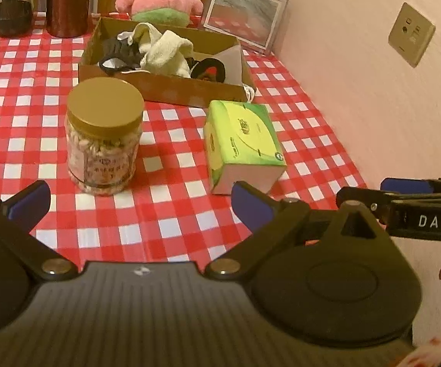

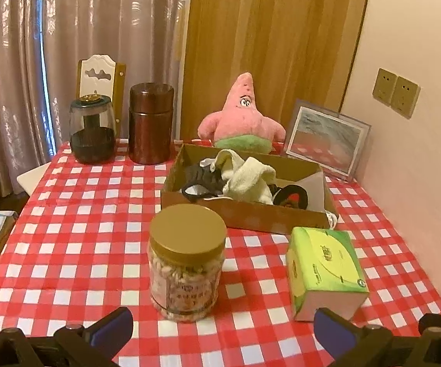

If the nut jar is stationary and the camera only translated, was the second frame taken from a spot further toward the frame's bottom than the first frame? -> no
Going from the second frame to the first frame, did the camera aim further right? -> yes
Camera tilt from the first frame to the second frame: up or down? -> up
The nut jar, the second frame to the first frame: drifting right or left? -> left
